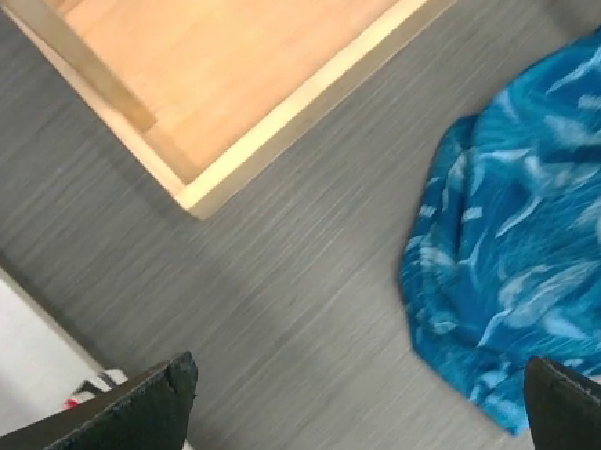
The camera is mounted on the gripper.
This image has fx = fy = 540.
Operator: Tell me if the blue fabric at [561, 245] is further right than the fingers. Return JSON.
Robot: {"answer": true}
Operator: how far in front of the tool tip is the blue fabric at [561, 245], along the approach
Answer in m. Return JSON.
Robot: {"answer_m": 0.22}
